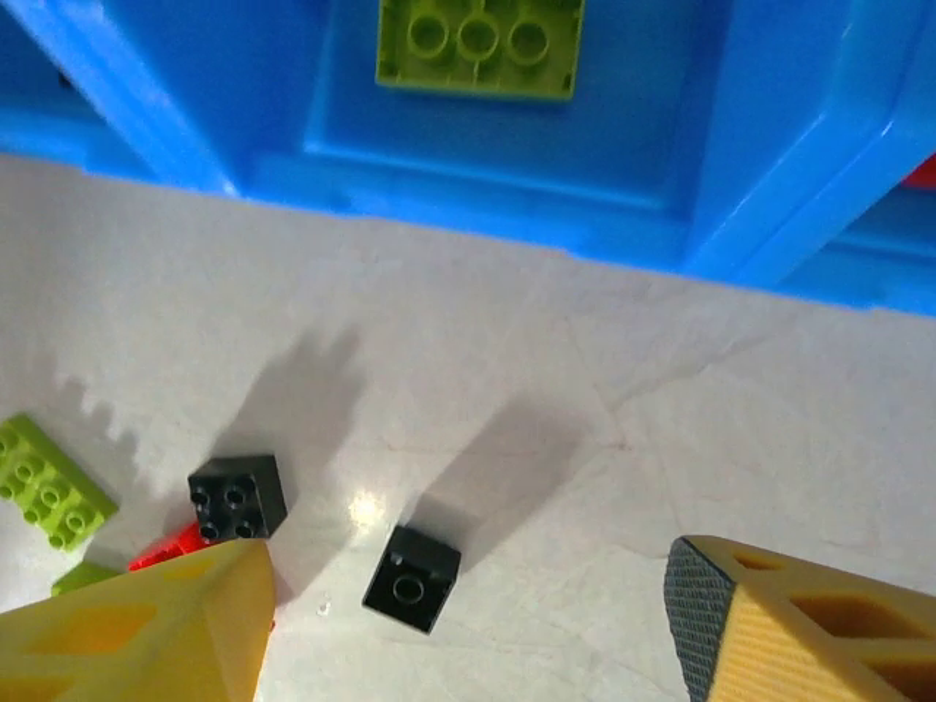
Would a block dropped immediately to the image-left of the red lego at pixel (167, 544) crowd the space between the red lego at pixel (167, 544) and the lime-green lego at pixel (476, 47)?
No.
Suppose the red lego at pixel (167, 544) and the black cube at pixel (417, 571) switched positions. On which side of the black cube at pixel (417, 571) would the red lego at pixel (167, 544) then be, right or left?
Right.
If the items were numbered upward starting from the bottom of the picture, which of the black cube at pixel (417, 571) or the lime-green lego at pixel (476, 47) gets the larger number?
The lime-green lego.
